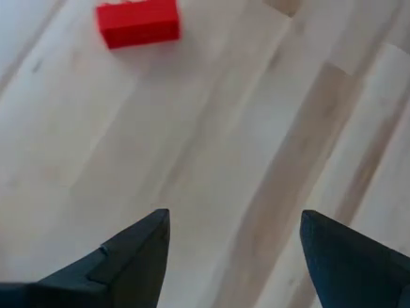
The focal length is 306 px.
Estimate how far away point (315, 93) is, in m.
0.273
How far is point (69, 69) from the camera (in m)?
0.253
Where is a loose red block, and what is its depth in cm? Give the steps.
Position in the image: (138, 23)
Edges: (97, 28), (178, 17)
Apparent size = √((178 − 97)² + (28 − 17)²) = 82 px
Real size ≈ 6.2 cm
Depth = focal length × real size / apparent size = 306 × 6.2 / 82 = 23.1 cm
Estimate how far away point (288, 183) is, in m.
0.263
